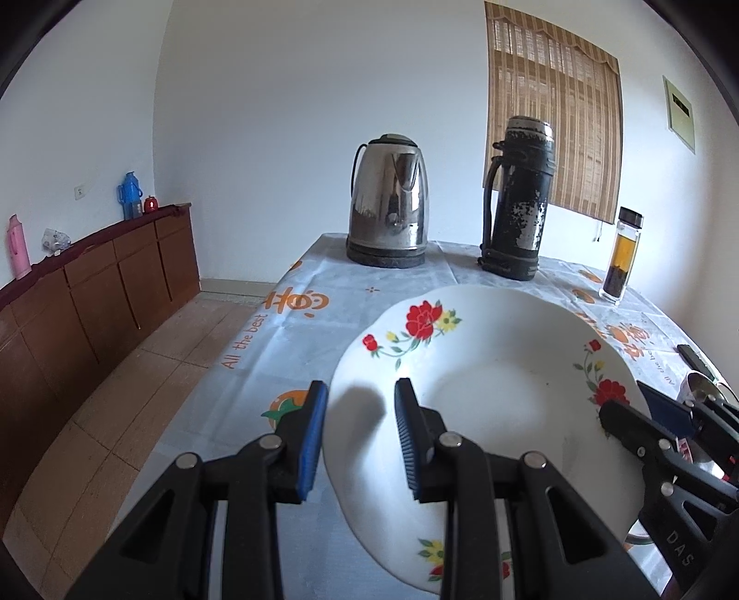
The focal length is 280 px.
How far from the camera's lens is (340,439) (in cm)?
10.4

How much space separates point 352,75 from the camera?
1257mm

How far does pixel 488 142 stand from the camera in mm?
1403

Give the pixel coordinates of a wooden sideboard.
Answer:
(93, 286)

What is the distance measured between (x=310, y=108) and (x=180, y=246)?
4.553 feet

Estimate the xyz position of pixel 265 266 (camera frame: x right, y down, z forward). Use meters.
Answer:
(-0.708, -0.366, 2.000)

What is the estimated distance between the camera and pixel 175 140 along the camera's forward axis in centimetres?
154.8

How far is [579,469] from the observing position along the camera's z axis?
0.102 meters

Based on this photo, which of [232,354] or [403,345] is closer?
[403,345]

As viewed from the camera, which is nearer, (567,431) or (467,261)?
(567,431)

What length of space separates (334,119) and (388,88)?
39.2 cm

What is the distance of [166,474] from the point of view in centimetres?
5.5

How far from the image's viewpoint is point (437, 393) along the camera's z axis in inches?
5.71

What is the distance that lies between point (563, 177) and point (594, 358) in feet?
6.629

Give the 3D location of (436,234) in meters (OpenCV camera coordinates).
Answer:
(0.485, -0.523, 1.725)

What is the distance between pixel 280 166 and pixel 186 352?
1.325m

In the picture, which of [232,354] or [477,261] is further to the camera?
[477,261]

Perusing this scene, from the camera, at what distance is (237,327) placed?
174.7 centimetres
